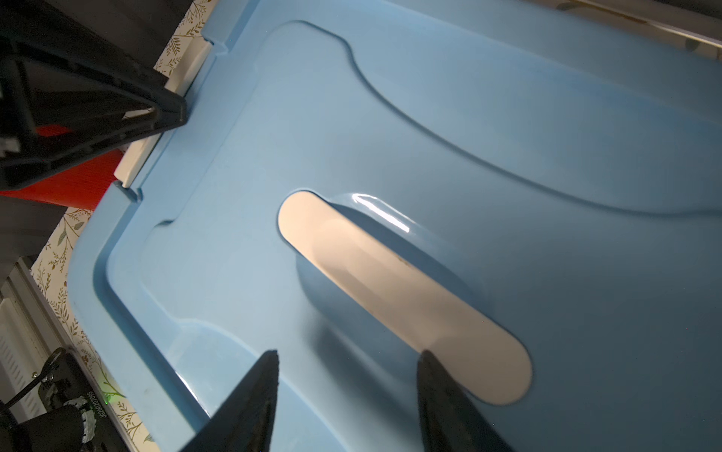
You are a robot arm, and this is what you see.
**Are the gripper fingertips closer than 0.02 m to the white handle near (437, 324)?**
nope

